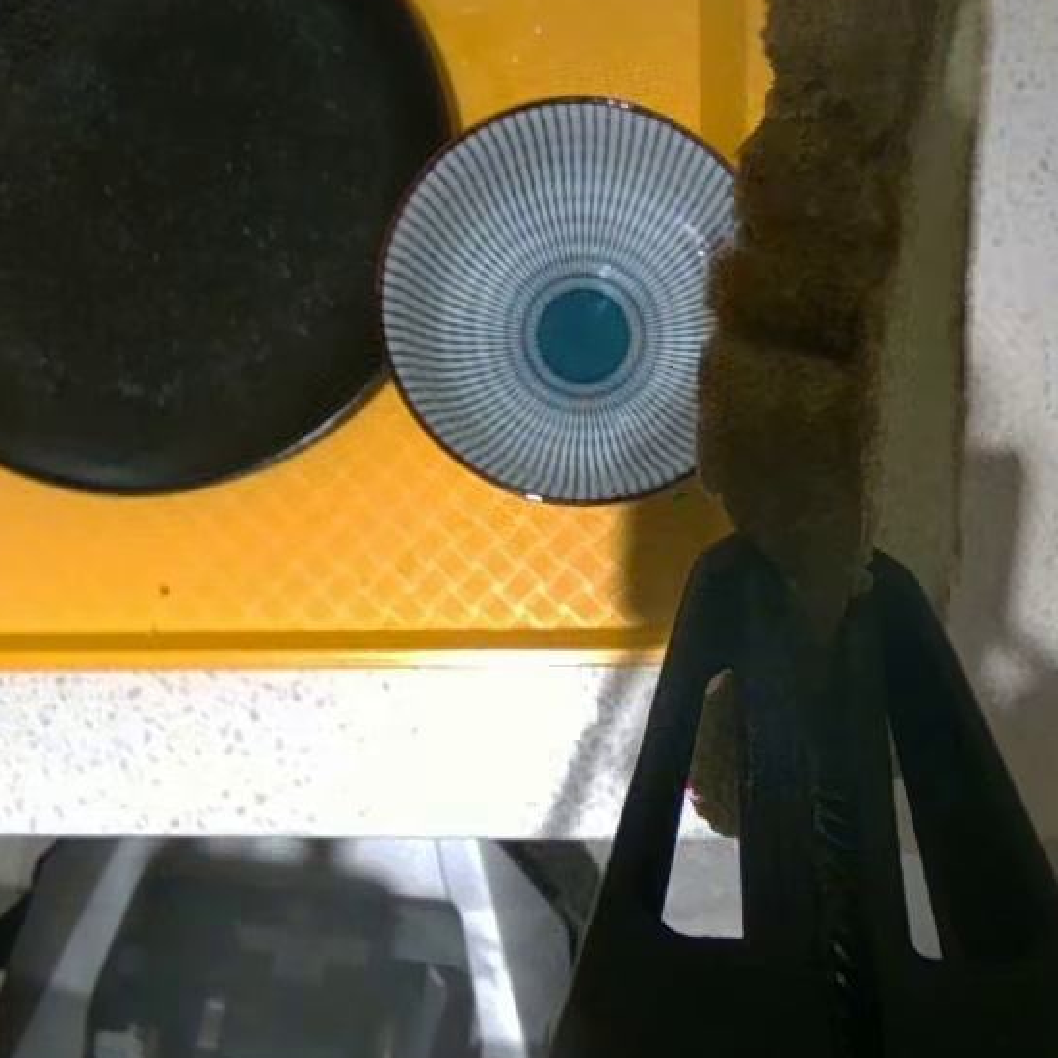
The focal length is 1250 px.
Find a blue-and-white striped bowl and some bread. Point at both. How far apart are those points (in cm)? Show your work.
Blue-and-white striped bowl: at (565, 214), depth: about 39.9 cm
Bread: at (831, 369), depth: about 9.6 cm
Gap across the image: about 12.4 cm
Depth gap = 39.9 - 9.6 = 30.3 cm
Distance = sqrt(gap across the image^2 + depth gap^2) = sqrt(12.4^2 + 30.3^2) = 32.7 cm
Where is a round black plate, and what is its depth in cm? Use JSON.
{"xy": [120, 128], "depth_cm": 40.2}
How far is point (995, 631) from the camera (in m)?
0.436
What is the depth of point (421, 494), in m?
0.422
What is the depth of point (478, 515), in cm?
42.4
